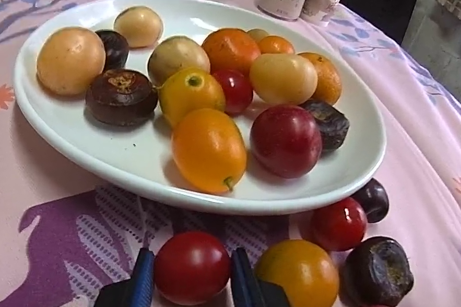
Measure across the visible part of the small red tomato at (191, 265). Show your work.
Physical size ≈ 3.0 cm
Edge pixels: (191, 231), (191, 306)
Apparent size = 306 − 231 = 75 px
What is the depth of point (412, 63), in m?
0.41
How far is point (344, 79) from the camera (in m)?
0.24
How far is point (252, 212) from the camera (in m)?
0.12
